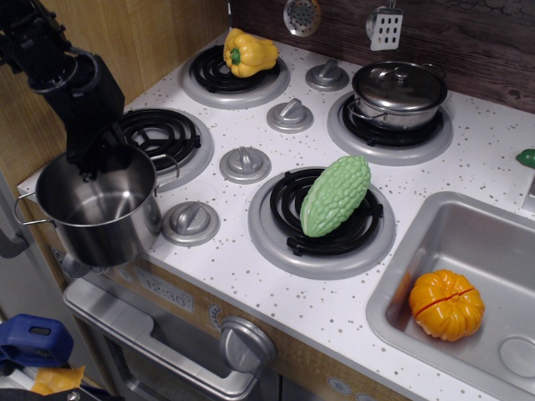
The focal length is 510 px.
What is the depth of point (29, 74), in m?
0.363
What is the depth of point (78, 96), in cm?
38.3
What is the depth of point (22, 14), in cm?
32.5
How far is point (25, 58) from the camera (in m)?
0.353
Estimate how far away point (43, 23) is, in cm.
35.8
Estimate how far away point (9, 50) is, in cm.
34.6
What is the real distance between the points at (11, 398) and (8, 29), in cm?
25.0
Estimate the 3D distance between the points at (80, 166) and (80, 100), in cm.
5.1
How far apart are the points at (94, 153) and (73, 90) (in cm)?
5.8
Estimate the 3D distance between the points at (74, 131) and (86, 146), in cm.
2.3
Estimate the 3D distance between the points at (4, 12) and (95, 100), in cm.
9.1
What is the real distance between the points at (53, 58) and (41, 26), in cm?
2.2
